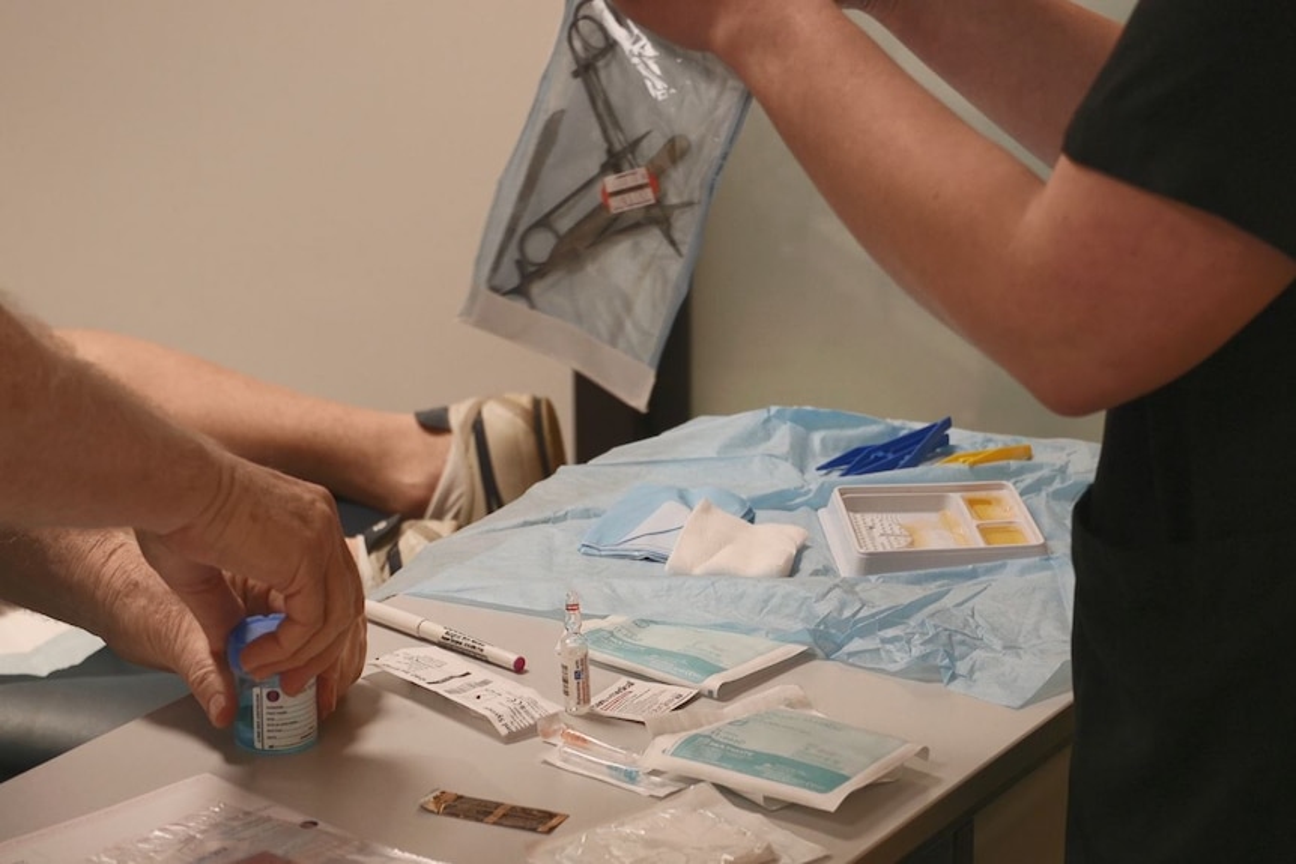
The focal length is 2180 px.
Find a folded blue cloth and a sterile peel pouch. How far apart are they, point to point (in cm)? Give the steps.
Folded blue cloth: at (654, 520), depth ≈ 132.9 cm
Sterile peel pouch: at (775, 752), depth ≈ 102.9 cm
Offset across the image ≈ 11.2 cm
Depth offset = 132.9 - 102.9 = 30.0 cm
Straight-line distance = sqrt(offset across the image^2 + depth offset^2) = sqrt(11.2^2 + 30.0^2) = 32.0 cm
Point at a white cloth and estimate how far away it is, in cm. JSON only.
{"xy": [734, 546], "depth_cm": 129.1}
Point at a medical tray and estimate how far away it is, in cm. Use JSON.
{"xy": [928, 526], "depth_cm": 134.4}
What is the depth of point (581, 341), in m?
1.317
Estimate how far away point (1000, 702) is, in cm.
110.1
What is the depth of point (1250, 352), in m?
0.892
